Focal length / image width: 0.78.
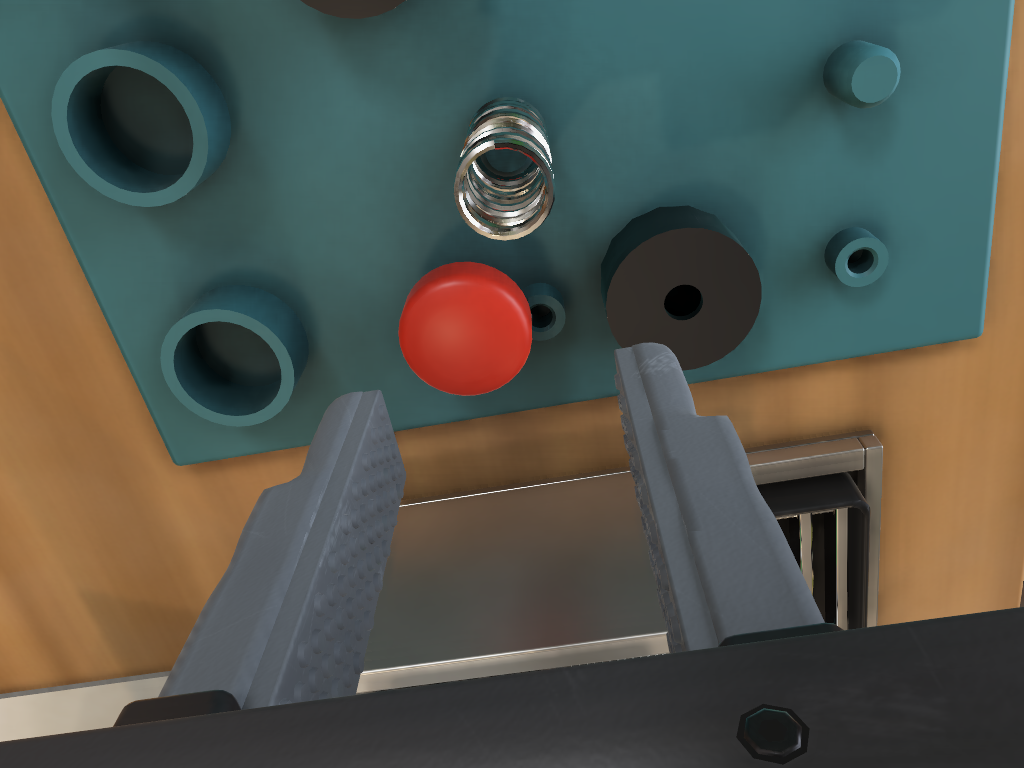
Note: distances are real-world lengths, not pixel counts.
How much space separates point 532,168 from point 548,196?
5.3 centimetres

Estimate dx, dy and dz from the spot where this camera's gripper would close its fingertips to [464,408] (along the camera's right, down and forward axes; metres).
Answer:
(-0.016, 0.003, 0.132)

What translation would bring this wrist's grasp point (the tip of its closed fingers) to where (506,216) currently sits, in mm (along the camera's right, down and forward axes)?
(0, -49, 55)

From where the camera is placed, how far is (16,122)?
23.9 centimetres

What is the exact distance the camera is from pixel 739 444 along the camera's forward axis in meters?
0.110

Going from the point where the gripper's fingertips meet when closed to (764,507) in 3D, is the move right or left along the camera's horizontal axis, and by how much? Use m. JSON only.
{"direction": "right", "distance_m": 0.032}

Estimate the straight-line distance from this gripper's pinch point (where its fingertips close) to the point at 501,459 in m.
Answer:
0.154

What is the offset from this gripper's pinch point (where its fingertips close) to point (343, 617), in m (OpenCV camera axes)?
(-0.022, 0.026, -0.044)

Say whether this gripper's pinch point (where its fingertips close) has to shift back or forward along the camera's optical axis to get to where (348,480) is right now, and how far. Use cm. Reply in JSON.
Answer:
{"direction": "back", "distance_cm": 3.0}

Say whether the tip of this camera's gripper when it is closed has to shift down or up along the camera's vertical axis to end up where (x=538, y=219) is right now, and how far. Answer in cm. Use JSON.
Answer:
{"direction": "up", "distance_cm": 4.5}

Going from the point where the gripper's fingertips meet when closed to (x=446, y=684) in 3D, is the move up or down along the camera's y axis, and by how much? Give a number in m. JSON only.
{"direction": "down", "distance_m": 0.019}

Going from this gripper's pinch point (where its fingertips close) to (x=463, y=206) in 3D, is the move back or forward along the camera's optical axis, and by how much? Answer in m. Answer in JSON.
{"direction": "forward", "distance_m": 0.037}

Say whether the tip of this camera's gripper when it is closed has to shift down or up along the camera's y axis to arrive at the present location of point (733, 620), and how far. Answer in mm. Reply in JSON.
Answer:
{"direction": "down", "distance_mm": 18}

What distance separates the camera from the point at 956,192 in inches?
9.71

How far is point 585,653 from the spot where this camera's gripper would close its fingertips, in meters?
0.112

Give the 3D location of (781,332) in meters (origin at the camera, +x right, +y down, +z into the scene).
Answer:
(0.090, -0.017, 0.270)

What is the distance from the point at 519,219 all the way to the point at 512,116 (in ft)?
0.099

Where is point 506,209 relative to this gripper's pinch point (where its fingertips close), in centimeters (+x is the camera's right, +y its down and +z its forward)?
(0.0, -5.2, 6.0)

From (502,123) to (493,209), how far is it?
0.070 ft

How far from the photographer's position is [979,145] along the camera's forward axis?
240 mm
